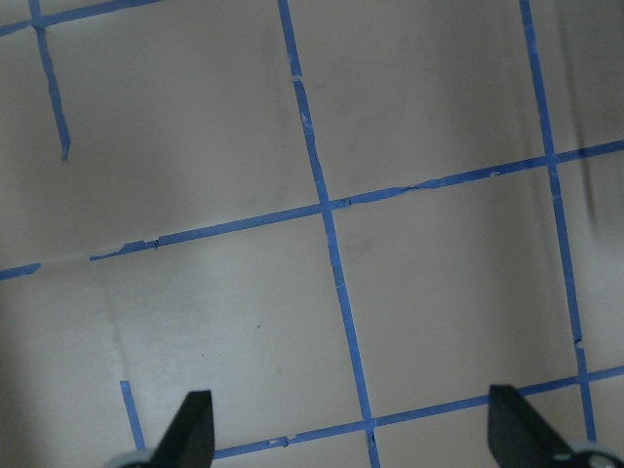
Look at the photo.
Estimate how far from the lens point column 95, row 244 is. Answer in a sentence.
From the lens, point column 95, row 244 is about 0.469 meters away.
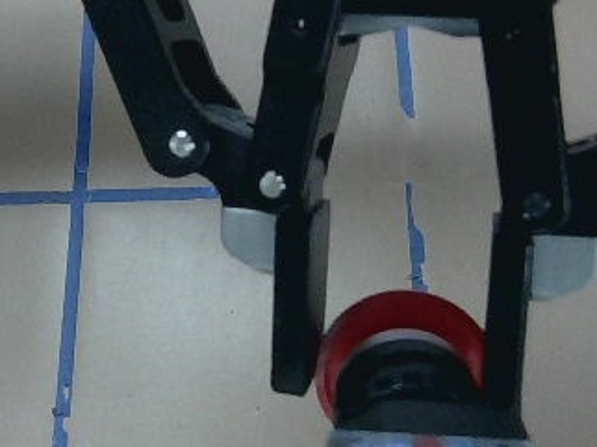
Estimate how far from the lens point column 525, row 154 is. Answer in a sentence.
From the lens, point column 525, row 154 is about 0.151 meters away.
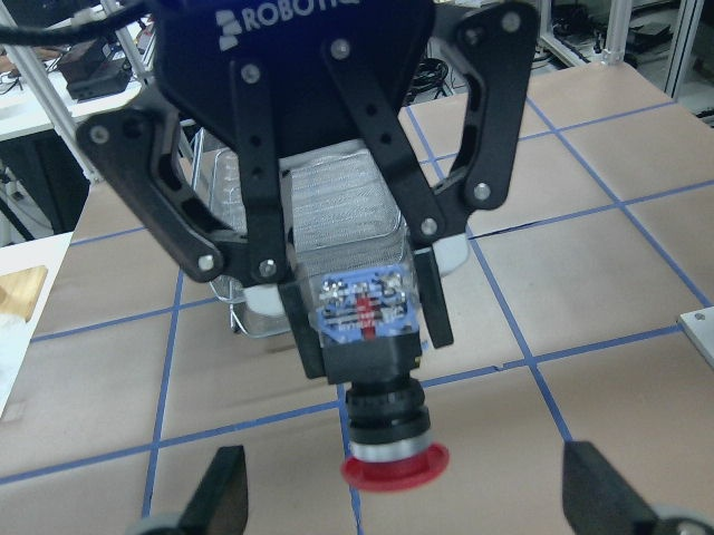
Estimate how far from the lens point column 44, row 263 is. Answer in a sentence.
From the lens, point column 44, row 263 is about 0.943 meters away.
